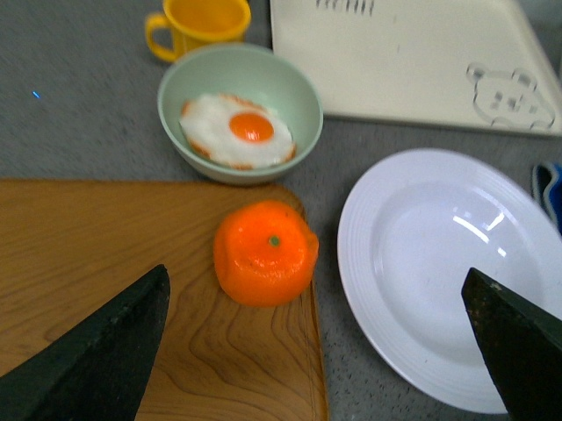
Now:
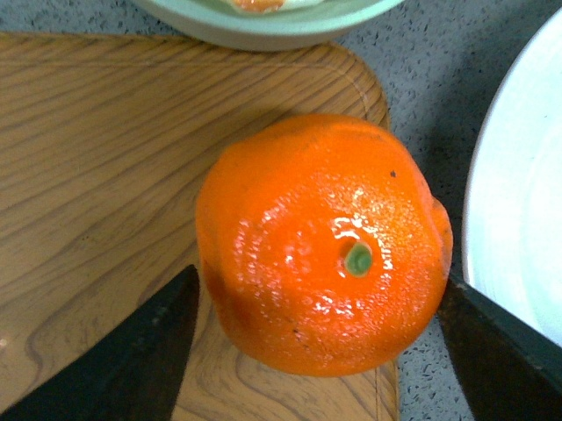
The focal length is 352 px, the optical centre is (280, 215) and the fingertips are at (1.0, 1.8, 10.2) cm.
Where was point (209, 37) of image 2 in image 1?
[220, 178]
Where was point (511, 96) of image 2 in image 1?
[354, 198]
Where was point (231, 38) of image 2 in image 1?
[229, 178]
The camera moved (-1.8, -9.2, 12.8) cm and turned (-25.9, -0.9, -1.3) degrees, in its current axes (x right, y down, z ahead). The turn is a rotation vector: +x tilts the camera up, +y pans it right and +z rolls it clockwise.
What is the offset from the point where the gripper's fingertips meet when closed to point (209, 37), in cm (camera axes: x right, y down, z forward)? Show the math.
In image 1: (220, 178)
Lens distortion: small
With the camera's turn undone = (220, 178) rotated by (25.9, 0.9, 1.3) degrees = (219, -5)
Shift in y = -5 - 37 = -42 px
Pixels from centre = -5 - 215 = -220 px
Depth = (focal length * move down - pixels from centre * move ahead) / shift = (352 * (-9.2) - (-220) * 12.8) / (-42) = (-3238.4 - (-2816)) / (-42) = -422.4 / (-42) = 10.1 cm
Right of the camera = (x - centre x) * depth / focal length = (209 - 280) * 10.1 / 352 = -2.0 cm
Down from the camera = (y - centre y) * depth / focal length = (37 - 215) * 10.1 / 352 = -5.1 cm
From the fingertips = (right, down, depth) - fingertips = (-2.0, -5.1, 10.1) - (1.0, 1.8, 10.2) = (-3.0, -6.9, -0.1) cm
Between the fingers? no
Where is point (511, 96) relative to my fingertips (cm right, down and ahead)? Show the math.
In image 1: (354, 198)
Lens distortion: small
With the camera's turn undone = (354, 198) rotated by (25.9, 0.9, 1.3) degrees = (373, 24)
Shift in x = 373 - 511 = -138 px
Pixels from centre = 373 - 280 = 93 px
Depth = (focal length * move right - pixels from centre * move ahead) / shift = (352 * (-1.8) - 93 * 12.8) / (-138) = (-633.6 - 1190.4) / (-138) = -1824 / (-138) = 13.2 cm
Right of the camera ~ 8.8 cm
Down from the camera ~ -4.6 cm
From the fingertips = (right, down, depth) - fingertips = (8.8, -4.6, 13.2) - (1.0, 1.8, 10.2) = (7.8, -6.4, 3.0) cm
Between the fingers? no
